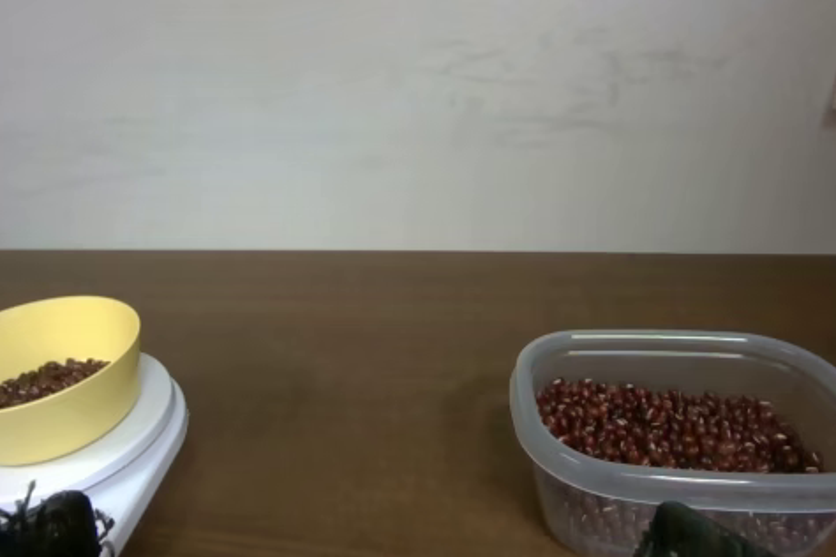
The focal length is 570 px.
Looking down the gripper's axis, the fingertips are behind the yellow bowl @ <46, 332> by 26 centimeters.
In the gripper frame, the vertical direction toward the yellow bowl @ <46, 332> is down.
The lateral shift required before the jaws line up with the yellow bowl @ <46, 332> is 22 centimeters to the left.
